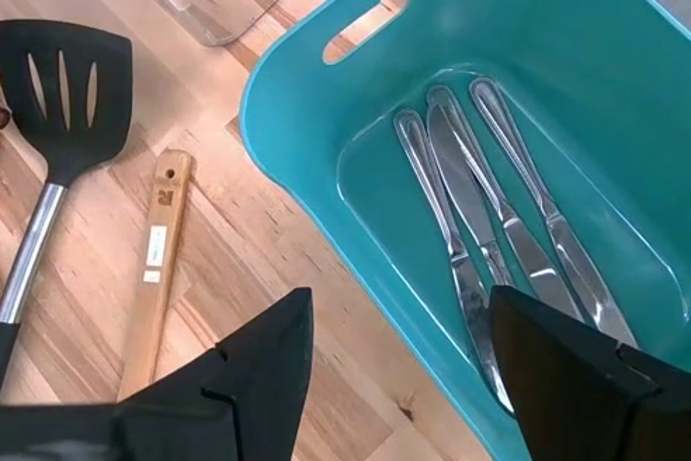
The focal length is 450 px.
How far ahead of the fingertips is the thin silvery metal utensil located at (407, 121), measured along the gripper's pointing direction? I'd say 23.6 centimeters.
